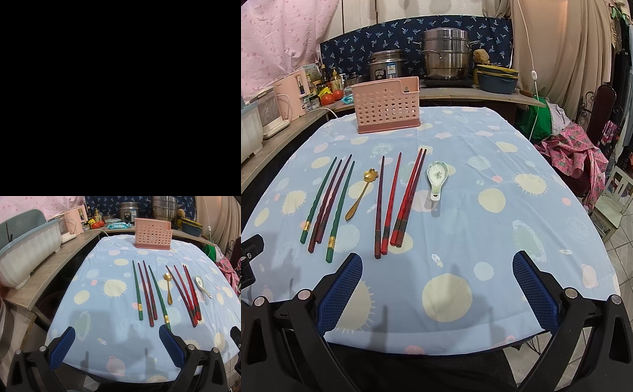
Between the spot at (175, 291) and the spot at (48, 308), what's closest to the camera?

The spot at (175, 291) is in front.

Depth-wise, the spot at (37, 256) or the spot at (31, 319): which comes first?

Looks like the spot at (31, 319).

Which is farther away in this picture, the gold spoon seen at (168, 289) or the spot at (119, 264)?

The spot at (119, 264) is more distant.

Tell which is farther away: the spot at (93, 241) or the spot at (146, 293).

The spot at (93, 241) is the farther one.

Now find how far the gold spoon seen at (168, 289) is from the spot at (146, 293).

The distance is about 0.068 metres.

